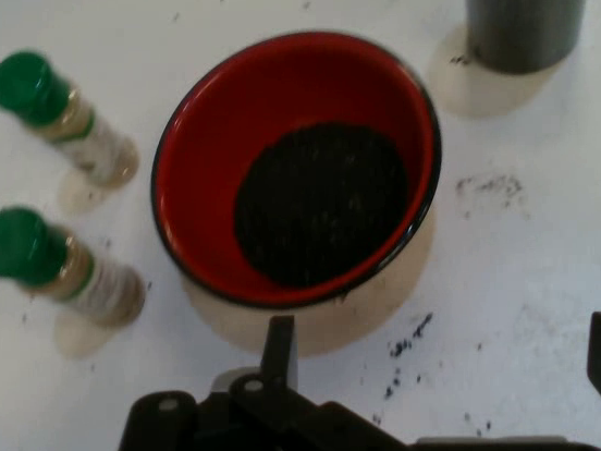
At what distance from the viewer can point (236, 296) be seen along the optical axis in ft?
1.066

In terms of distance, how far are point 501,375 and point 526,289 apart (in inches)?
1.85

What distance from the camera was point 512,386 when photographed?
328 millimetres

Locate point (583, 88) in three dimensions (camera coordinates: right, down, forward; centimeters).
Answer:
(16.2, -7.9, 37.8)

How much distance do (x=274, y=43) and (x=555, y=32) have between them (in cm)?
15.5

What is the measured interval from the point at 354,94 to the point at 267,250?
0.341 feet

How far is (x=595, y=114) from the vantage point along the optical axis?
1.213ft

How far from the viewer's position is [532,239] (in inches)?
13.93

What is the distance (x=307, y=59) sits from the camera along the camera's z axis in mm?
376

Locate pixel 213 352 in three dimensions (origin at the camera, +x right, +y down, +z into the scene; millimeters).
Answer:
(-50, 73, 382)

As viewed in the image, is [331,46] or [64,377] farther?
[64,377]

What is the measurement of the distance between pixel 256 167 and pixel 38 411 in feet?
0.643

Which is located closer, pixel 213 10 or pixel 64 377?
pixel 64 377

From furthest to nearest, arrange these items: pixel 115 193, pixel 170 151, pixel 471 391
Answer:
1. pixel 115 193
2. pixel 170 151
3. pixel 471 391

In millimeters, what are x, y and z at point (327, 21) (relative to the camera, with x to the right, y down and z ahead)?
(18, -139, 448)

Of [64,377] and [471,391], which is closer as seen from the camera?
[471,391]

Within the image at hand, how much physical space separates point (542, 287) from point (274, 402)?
0.823 ft

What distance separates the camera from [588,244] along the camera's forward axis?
13.57 inches

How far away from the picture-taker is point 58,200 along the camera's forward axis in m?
0.460

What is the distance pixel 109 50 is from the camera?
0.494 metres

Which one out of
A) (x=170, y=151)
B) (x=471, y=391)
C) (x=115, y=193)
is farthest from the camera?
(x=115, y=193)

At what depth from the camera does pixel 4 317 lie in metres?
0.436

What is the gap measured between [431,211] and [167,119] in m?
0.197
